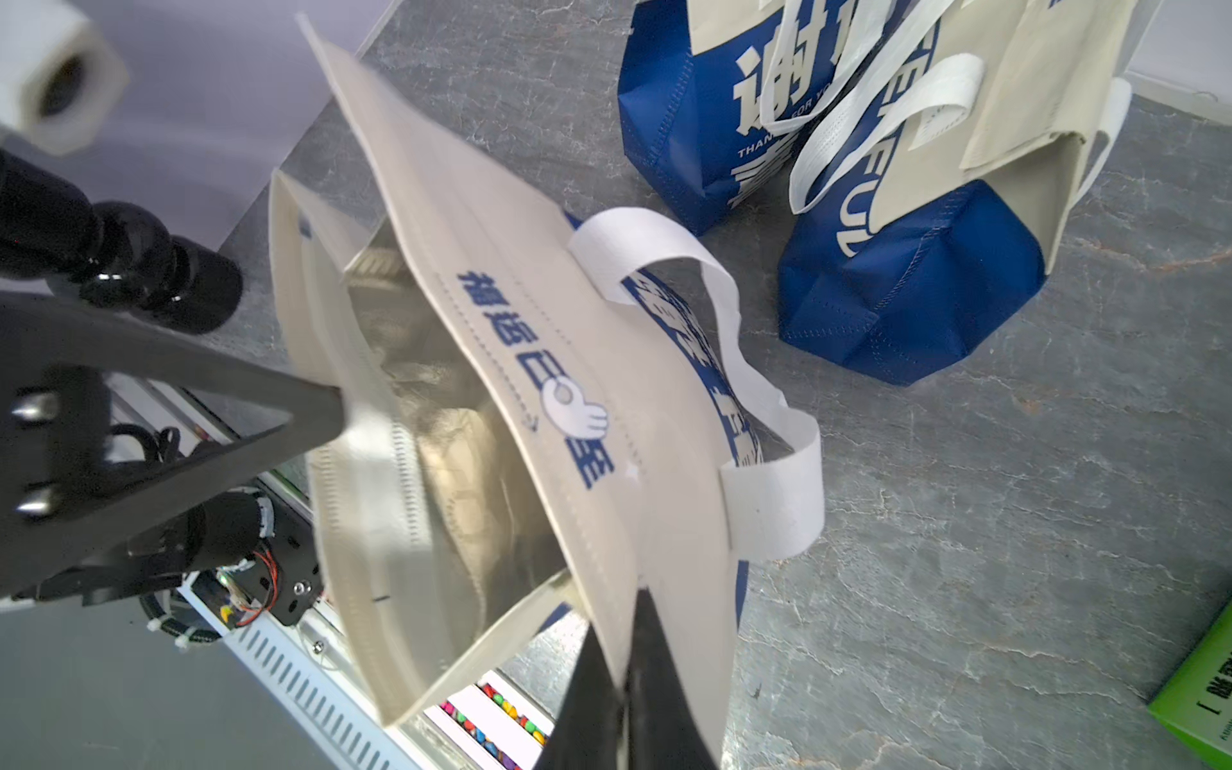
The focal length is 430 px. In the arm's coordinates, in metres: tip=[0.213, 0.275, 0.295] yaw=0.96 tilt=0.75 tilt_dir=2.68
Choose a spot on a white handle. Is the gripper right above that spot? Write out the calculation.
White handle: at (652, 242)
Going straight down, the gripper lands at: (621, 620)
Offset right in the image: about 0.006 m
Offset up in the image: about 0.106 m
Image right, in the arm's axes = (cos(yaw), sin(yaw)) = (cos(0.96), sin(0.96)) = (0.574, 0.819)
Image up, in the arm's axes = (-sin(yaw), cos(yaw)) = (-0.819, 0.574)
Move = offset right * image right + offset up * image up = 0.006 * (0.574, 0.819) + 0.106 * (-0.819, 0.574) = (-0.083, 0.066) m
Target = tip + move = (0.213, 0.275) + (-0.083, 0.066) = (0.130, 0.341) m
Distance to move = sqrt((-0.083)^2 + 0.066^2) = 0.106 m
Lined up (within 0.02 m)? 0.106 >= 0.02, so no
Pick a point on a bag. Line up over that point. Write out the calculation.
Bag: at (956, 140)
Going straight down, the gripper lands at: (621, 620)
Offset right in the image: about 0.135 m
Offset up in the image: about 0.164 m
Image right, in the arm's axes = (cos(yaw), sin(yaw)) = (cos(0.96), sin(0.96)) = (0.574, 0.819)
Image up, in the arm's axes = (-sin(yaw), cos(yaw)) = (-0.819, 0.574)
Move = offset right * image right + offset up * image up = 0.135 * (0.574, 0.819) + 0.164 * (-0.819, 0.574) = (-0.057, 0.205) m
Target = tip + move = (0.213, 0.275) + (-0.057, 0.205) = (0.156, 0.480) m
Distance to move = sqrt((-0.057)^2 + 0.205^2) = 0.213 m
Lined up before the move (within 0.02 m)? 0.213 >= 0.02, so no
